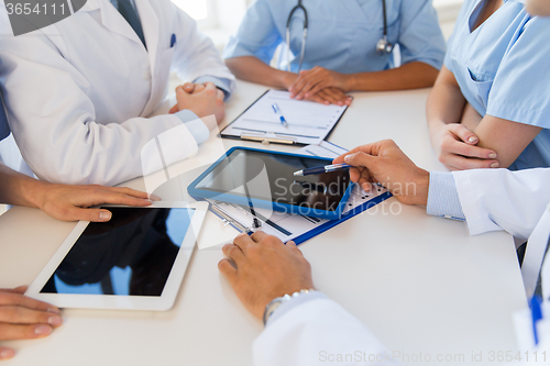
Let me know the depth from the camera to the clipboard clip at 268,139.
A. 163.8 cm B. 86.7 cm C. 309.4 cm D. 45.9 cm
B.
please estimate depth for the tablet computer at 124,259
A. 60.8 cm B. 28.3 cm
A.
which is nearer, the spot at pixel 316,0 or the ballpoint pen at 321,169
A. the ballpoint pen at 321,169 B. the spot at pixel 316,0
A.
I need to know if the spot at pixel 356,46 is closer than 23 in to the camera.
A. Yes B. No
B.
